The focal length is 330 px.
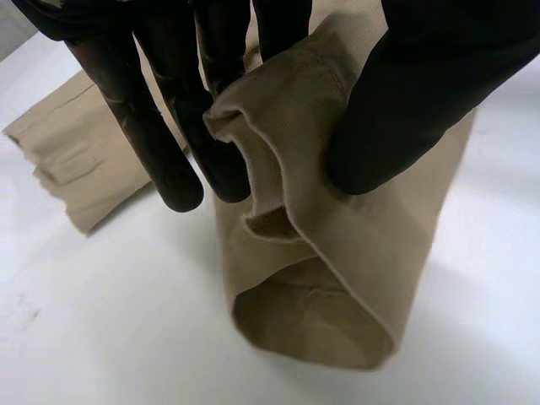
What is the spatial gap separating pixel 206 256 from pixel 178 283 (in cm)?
2.3

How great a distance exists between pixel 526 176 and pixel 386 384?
129mm

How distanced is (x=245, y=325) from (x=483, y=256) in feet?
0.393

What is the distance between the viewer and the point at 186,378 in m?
0.165

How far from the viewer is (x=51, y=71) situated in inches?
18.11

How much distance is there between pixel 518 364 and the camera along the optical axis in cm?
13.2

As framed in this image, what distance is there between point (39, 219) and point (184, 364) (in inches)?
7.56

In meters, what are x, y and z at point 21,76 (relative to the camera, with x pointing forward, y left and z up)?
(0.500, 0.379, 0.197)

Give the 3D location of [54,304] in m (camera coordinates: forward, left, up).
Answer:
(0.215, 0.142, -0.065)

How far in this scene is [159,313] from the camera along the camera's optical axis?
0.189 meters

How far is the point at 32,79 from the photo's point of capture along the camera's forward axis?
0.470 meters

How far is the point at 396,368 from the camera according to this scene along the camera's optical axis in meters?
0.143

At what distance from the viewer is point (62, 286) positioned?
0.221 m

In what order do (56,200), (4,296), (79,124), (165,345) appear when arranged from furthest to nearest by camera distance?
1. (79,124)
2. (56,200)
3. (4,296)
4. (165,345)

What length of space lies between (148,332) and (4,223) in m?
0.200

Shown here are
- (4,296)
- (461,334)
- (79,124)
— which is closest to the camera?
(461,334)

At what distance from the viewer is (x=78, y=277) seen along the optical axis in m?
0.221

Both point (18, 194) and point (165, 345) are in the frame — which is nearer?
point (165, 345)

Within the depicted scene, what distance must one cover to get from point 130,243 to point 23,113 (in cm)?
31.3

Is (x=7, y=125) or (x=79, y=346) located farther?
(x=7, y=125)

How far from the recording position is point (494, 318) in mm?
141

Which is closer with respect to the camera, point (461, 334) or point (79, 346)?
point (461, 334)

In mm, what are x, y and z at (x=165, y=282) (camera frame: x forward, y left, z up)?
(200, 64, -47)
